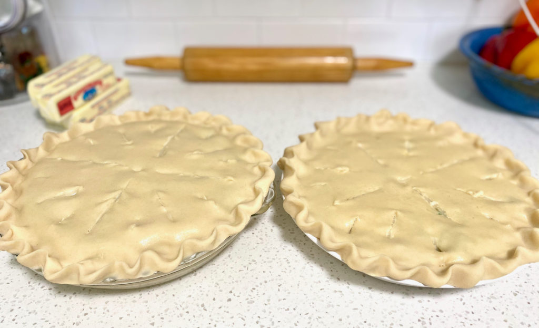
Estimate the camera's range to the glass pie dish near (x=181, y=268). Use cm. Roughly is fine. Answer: Depth: 51 centimeters.
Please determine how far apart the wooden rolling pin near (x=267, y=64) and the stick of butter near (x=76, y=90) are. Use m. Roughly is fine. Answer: About 0.28 meters apart.
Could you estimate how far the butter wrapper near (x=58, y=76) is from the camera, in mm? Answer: I'd estimate 725 millimeters.
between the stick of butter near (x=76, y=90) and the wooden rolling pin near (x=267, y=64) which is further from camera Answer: The wooden rolling pin.
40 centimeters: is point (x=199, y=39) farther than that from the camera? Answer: yes
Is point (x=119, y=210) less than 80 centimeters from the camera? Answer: yes
